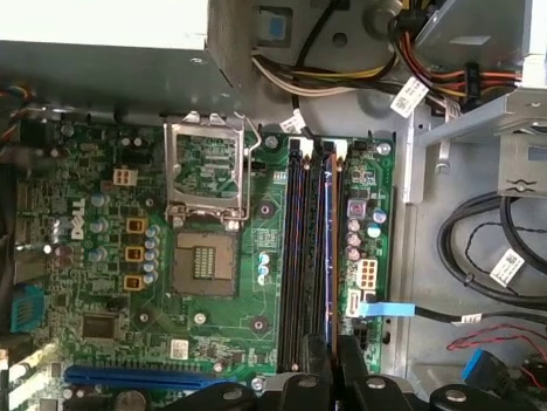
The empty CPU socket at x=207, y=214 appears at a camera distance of 11.8 in.
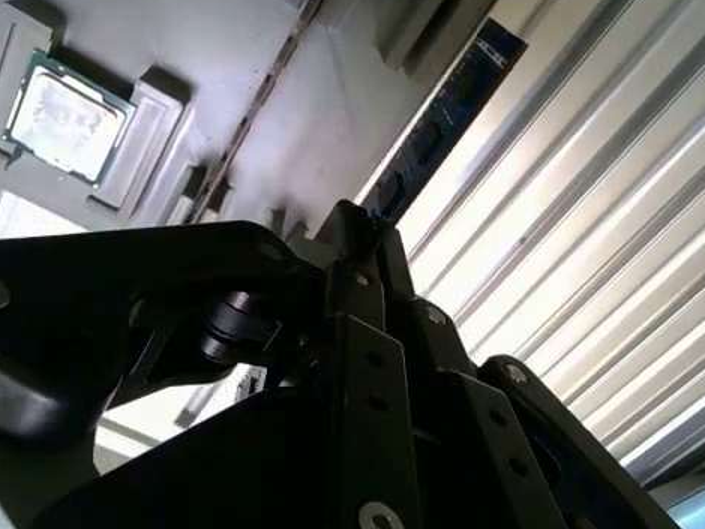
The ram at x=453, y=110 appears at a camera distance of 5.6 in.
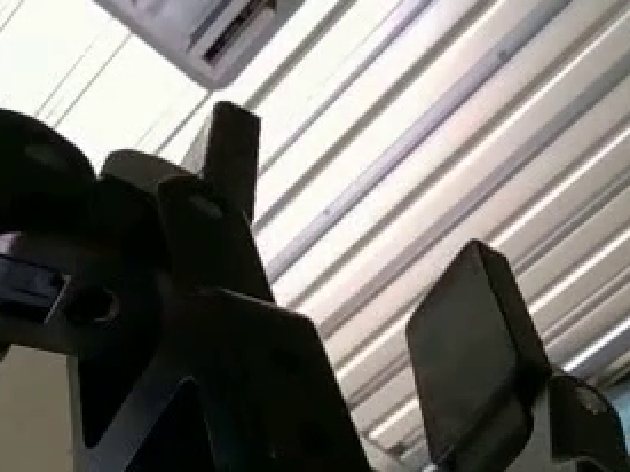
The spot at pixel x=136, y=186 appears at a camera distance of 4.7 in.
